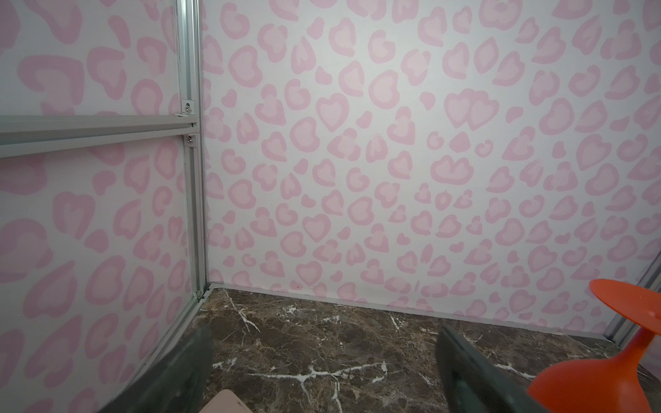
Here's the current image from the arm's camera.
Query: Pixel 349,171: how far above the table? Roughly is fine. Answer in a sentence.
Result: Its height is 13 inches.
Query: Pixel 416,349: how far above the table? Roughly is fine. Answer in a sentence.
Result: It's 0 inches up.
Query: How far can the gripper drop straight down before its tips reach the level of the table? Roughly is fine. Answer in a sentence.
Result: The tips are 14 inches up.
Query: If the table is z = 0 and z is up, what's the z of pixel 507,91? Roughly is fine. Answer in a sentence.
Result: Its height is 21 inches.
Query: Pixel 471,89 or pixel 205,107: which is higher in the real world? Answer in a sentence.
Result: It's pixel 471,89.
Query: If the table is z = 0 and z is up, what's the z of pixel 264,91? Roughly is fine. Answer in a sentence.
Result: It's 18 inches up.
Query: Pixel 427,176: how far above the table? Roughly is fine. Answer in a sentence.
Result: Its height is 13 inches.
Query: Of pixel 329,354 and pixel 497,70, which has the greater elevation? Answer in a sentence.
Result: Pixel 497,70 is higher.
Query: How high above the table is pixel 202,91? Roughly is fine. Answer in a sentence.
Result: Its height is 18 inches.
